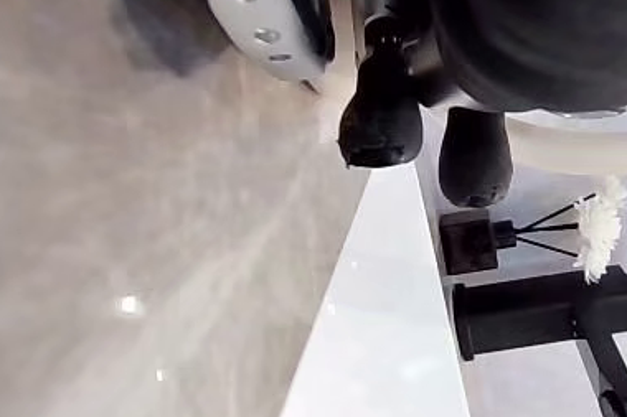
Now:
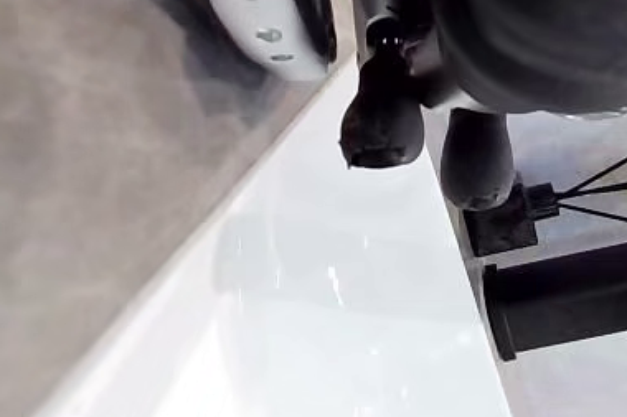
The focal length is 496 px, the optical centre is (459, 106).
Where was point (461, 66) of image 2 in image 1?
on the gripper
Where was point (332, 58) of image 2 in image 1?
on the gripper
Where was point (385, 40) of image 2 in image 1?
on the gripper
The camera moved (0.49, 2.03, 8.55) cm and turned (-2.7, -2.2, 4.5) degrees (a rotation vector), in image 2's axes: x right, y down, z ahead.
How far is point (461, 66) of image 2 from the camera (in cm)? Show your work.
Match in image 1: it moves with the camera, so can't triangulate
Depth by eye ≈ 7.7 cm
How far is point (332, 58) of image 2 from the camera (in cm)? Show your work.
Match in image 1: it moves with the camera, so can't triangulate
Depth by eye ≈ 13.1 cm
